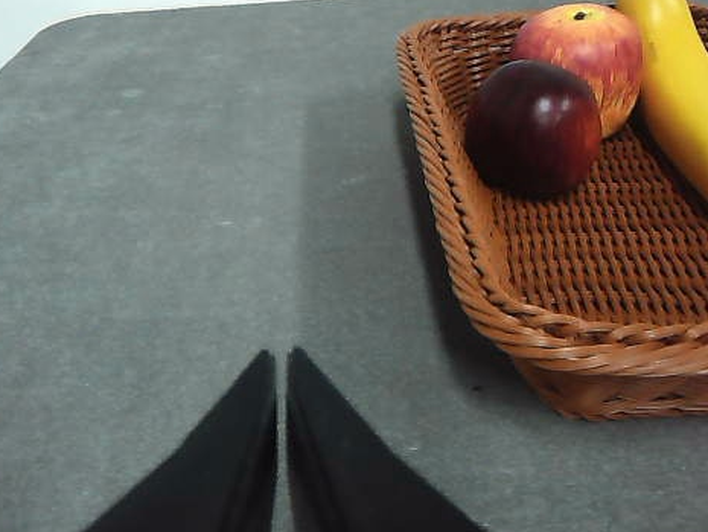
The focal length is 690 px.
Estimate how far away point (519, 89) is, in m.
0.330
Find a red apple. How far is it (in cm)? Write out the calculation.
Position in the image: (586, 38)
Endpoints: (542, 12), (637, 96)
Apparent size = √((637 − 542)² + (96 − 12)²) = 127 px
Physical size ≈ 6.6 cm
Distance = focal length × physical size / apparent size = 690 × 6.6 / 127 = 35.9 cm
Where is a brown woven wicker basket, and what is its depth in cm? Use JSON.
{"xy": [614, 287], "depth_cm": 29.3}
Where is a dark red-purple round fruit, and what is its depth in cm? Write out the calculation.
Position in the image: (533, 133)
Endpoints: (518, 193), (550, 64)
Apparent size = √((550 − 518)² + (193 − 64)²) = 133 px
Physical size ≈ 6.3 cm
Distance = focal length × physical size / apparent size = 690 × 6.3 / 133 = 32.7 cm
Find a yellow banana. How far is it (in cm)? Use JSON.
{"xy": [702, 125], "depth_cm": 32.9}
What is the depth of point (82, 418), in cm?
27.2
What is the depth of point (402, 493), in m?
0.077
